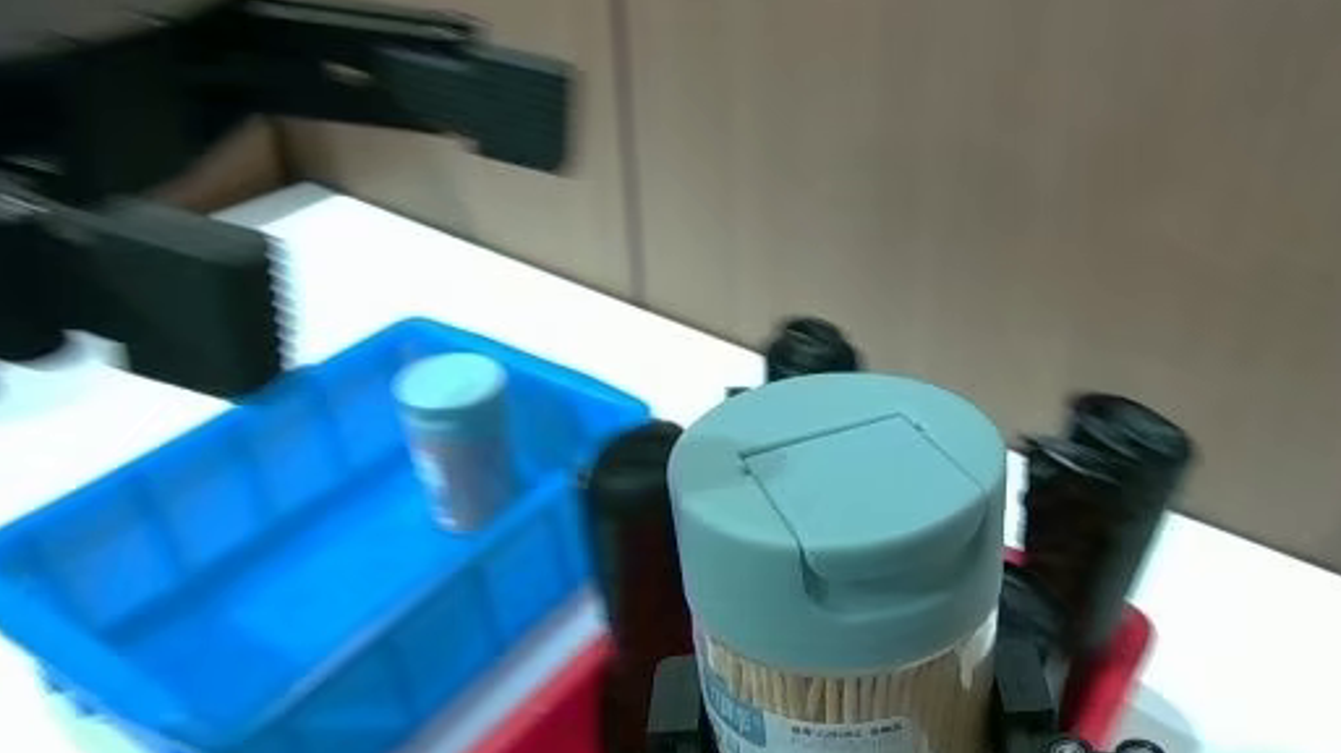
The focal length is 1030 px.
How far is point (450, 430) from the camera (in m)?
0.49
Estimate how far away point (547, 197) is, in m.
0.74
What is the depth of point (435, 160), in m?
0.79
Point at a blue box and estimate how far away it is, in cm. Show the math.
Location: (257, 597)
Edge pixels: (110, 717), (522, 354)
Span in the image = sqrt((522 - 110)^2 + (717 - 354)^2) = 549 px
Real span ≈ 24.3 cm
Distance from the camera = focal length * real span / span in the image = 1030 * 24.3 / 549 = 45.6 cm
